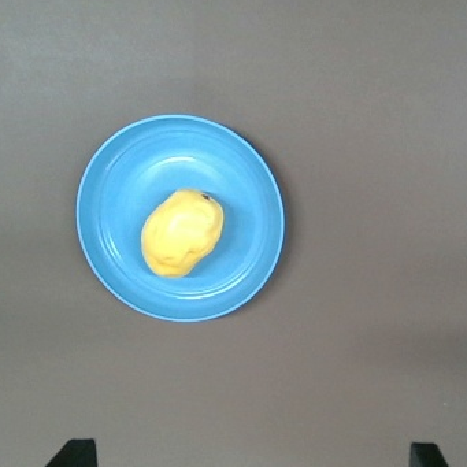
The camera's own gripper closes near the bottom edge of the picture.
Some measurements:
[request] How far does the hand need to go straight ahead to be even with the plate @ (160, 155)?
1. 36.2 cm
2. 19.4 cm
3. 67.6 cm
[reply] 1
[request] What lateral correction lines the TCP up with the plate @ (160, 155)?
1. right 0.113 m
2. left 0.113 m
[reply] 2
